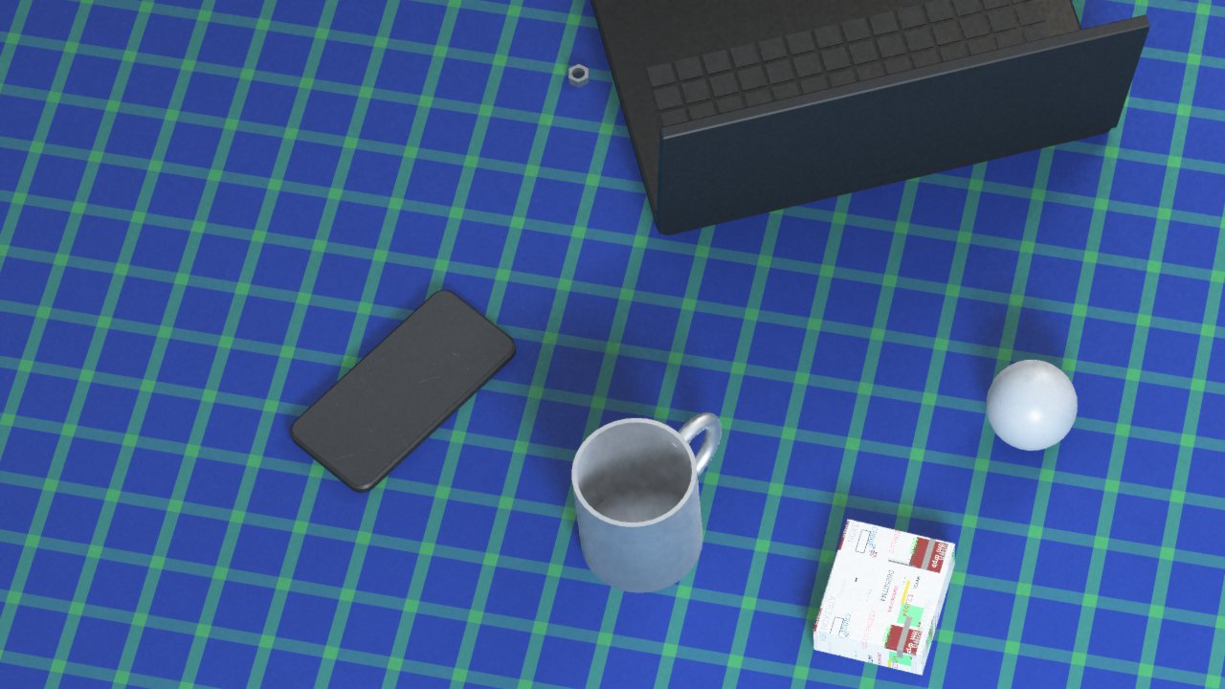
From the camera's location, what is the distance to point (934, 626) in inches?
109.57

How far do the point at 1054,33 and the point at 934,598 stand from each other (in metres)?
0.439

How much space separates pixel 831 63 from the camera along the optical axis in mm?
3001

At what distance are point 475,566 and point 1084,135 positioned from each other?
498mm

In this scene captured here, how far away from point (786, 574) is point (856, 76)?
14.53 inches

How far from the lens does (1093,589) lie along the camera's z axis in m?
2.800

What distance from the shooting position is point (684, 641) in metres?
2.799

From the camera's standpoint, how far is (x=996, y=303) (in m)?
2.912

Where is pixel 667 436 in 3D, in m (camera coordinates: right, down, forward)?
(0.034, 0.057, 2.787)

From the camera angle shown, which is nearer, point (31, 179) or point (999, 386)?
point (999, 386)

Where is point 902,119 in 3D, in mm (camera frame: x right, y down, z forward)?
(181, -141, 2841)

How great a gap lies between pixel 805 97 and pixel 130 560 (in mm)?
515

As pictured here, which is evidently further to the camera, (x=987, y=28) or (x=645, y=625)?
(x=987, y=28)

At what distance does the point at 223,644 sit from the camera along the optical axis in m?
2.817

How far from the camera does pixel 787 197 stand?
2.938 m

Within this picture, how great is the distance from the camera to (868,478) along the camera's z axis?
285.1 cm
